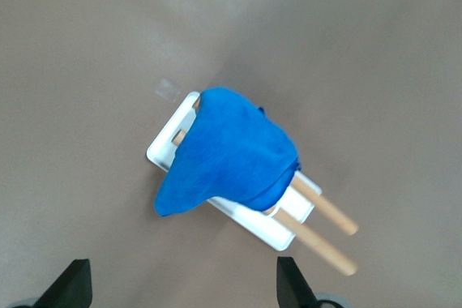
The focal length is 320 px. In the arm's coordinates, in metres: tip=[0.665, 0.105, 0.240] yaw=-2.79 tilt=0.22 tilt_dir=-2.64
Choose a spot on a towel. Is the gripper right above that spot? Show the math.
Towel: pixel (233, 156)
Going straight down, the gripper lands at: (160, 195)
Error right in the picture ≈ 0.060 m
Error up in the picture ≈ 0.045 m
Picture right, in the arm's axes = (cos(yaw), sin(yaw)) = (cos(-2.79), sin(-2.79)) = (-0.939, -0.344)
Picture up, in the arm's axes = (-sin(yaw), cos(yaw)) = (0.344, -0.939)
Move = error right × picture right + error up × picture up = 0.060 × (-0.939, -0.344) + 0.045 × (0.344, -0.939) = (-0.041, -0.063) m
New position = tip + move = (0.665, 0.105) + (-0.041, -0.063) = (0.624, 0.042) m
Length of the move = √((-0.041)² + (-0.063)²) = 0.075 m
Lined up (within 0.02 m)? 0.075 ≥ 0.02, so no
